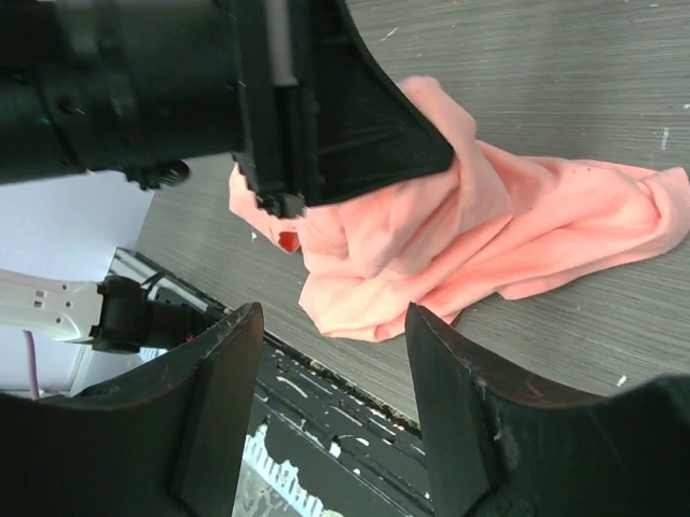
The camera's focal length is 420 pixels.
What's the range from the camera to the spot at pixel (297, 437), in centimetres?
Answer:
43.2 centimeters.
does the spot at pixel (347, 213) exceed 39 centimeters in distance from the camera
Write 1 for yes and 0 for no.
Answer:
0
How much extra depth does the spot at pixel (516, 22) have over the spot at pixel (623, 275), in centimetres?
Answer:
Something like 9.6 centimeters.
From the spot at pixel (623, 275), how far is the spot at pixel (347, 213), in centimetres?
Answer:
It comes to 20.0 centimeters.
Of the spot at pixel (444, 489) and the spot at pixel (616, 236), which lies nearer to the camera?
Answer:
The spot at pixel (444, 489), by the look of it.
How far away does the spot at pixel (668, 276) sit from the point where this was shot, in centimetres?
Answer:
The depth is 27.5 centimeters.
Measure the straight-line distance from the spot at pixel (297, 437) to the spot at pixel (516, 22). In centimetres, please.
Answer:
Around 45.4 centimeters, point to point.
